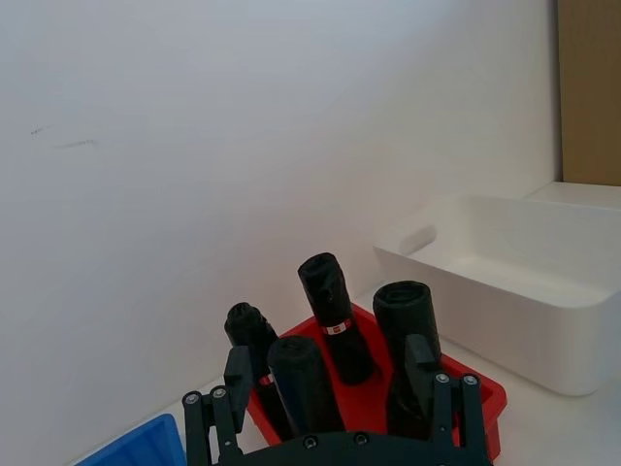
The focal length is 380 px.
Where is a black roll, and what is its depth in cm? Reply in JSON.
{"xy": [320, 274], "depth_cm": 39.3}
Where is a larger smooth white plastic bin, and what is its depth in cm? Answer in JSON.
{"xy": [522, 274], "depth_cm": 55.0}
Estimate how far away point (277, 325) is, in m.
0.57
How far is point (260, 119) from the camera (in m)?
0.51
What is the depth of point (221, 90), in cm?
47.8
